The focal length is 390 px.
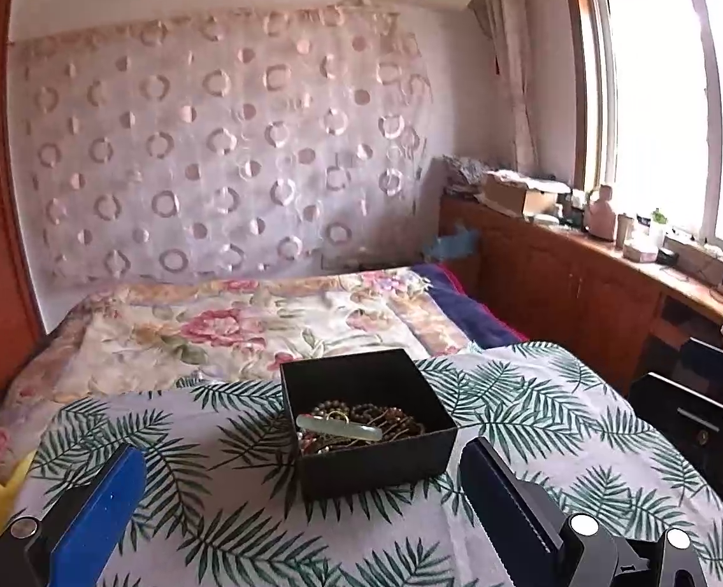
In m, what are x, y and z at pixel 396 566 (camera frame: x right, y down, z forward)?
(0.032, 0.191, 0.228)

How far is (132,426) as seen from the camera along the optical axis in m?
0.337

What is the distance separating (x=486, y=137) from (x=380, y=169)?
78.7 centimetres

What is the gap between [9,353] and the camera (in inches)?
31.33

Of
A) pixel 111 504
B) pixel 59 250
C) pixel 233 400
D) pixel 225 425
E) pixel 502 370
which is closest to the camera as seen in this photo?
pixel 111 504

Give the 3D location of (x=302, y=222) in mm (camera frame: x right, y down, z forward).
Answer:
(-322, -402, 2168)

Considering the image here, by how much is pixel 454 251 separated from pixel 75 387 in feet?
5.803

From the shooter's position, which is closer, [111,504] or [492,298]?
[111,504]

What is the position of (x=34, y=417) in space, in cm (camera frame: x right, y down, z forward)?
(-68.5, 24.8, 58.1)

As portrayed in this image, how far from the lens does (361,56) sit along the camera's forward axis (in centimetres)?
191.6

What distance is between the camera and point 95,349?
0.901 m

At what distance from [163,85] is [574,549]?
220.6 centimetres

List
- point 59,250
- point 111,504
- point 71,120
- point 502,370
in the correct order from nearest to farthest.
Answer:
point 111,504 → point 502,370 → point 71,120 → point 59,250

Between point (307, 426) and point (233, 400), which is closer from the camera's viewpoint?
point (307, 426)

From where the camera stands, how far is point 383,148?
213.7 cm

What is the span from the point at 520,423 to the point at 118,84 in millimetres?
2199

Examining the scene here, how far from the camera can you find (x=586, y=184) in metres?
1.776

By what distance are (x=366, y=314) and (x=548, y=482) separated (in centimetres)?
100.0

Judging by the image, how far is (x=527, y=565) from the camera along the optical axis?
66 mm

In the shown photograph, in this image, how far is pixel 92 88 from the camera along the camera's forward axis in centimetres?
148.4

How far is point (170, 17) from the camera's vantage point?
150.7 cm

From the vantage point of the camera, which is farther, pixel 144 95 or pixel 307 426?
pixel 144 95

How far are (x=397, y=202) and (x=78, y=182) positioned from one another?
1.810 meters
